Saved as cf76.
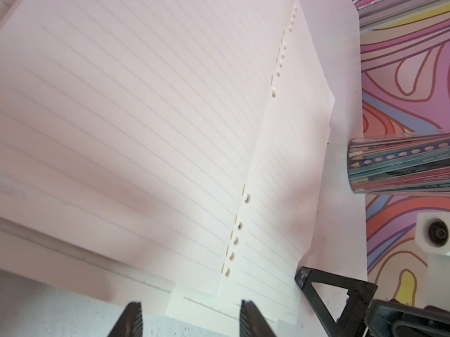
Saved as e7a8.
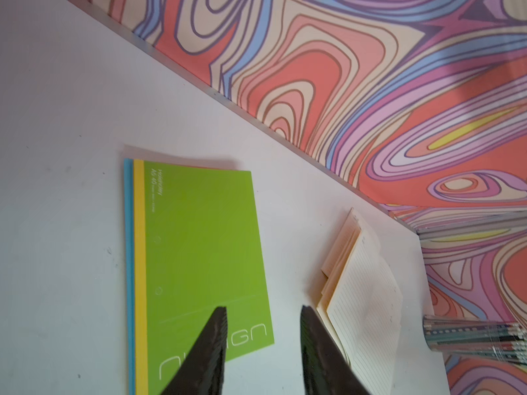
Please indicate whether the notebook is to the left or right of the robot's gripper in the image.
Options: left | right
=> right
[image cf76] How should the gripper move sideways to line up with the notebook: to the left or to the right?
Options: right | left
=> left
